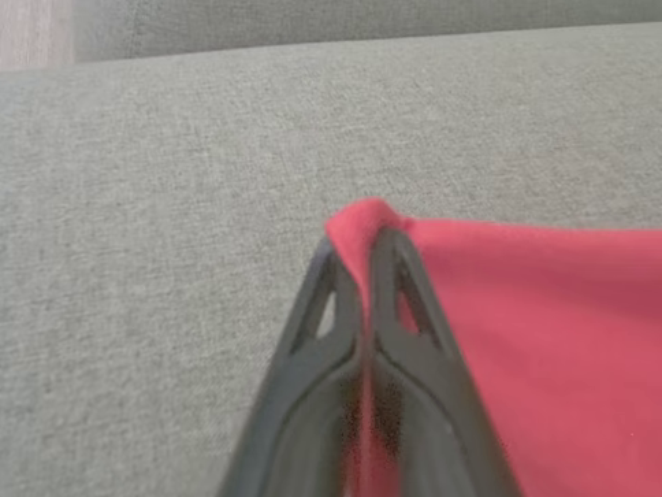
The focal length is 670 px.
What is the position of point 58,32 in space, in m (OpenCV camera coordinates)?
(-0.363, -0.288, 0.882)

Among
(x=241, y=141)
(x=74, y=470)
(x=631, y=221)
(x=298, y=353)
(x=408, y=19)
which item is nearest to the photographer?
(x=298, y=353)

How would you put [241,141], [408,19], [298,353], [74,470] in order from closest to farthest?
1. [298,353]
2. [74,470]
3. [241,141]
4. [408,19]

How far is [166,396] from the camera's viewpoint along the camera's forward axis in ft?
0.509

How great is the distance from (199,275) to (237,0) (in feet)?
0.855

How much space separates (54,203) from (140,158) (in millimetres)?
29

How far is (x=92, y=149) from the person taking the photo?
213mm

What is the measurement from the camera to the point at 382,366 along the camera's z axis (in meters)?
0.081

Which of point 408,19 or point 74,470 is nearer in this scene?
point 74,470

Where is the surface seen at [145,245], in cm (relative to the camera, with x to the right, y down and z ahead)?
(-5.0, -0.1, 18.5)

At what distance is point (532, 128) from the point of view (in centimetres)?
22.8

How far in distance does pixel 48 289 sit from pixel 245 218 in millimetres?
54

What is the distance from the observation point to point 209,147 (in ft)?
0.708

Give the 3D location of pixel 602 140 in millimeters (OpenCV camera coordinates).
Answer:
(94, -37, 225)

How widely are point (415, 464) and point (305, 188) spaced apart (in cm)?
13.9

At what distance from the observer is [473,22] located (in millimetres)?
427

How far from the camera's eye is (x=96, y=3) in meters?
0.422

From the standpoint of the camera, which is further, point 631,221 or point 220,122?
point 220,122

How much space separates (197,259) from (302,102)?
0.264ft

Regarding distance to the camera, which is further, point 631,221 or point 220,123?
point 220,123

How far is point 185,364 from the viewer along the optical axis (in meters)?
0.161

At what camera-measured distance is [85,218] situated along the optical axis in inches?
7.55

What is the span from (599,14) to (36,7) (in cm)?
78.5
